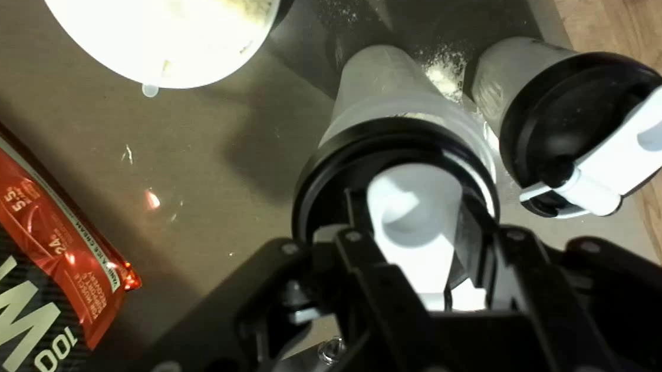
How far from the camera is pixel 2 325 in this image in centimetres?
34.4

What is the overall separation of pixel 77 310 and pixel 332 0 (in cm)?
34.9

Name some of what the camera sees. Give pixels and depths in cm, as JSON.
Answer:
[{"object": "short shaker bottle", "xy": [514, 76], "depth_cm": 27.9}, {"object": "white flip cap", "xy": [411, 241], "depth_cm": 16.8}, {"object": "vanilla ice cream whey bag", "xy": [25, 271], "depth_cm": 36.3}, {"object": "white bowl", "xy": [114, 47], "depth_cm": 30.3}]

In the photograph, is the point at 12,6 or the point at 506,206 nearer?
the point at 12,6

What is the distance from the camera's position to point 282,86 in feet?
1.248

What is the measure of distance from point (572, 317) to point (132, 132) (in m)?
0.404

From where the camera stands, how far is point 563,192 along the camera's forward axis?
0.236 metres

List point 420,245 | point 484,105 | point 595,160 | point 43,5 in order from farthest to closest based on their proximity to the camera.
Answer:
point 43,5
point 484,105
point 595,160
point 420,245

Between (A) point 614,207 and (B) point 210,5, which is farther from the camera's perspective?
(B) point 210,5

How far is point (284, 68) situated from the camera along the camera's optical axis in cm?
37.2

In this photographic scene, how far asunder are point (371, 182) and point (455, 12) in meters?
0.241

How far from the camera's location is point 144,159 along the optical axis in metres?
0.421

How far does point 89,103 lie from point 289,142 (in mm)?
184

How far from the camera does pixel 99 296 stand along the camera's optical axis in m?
0.420

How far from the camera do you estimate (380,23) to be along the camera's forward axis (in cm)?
35.2

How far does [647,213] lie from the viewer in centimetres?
152.0

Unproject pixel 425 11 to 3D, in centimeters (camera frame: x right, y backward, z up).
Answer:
(7.7, -34.6, 14.2)

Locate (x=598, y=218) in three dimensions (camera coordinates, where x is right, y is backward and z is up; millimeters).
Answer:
(272, -438, -33)
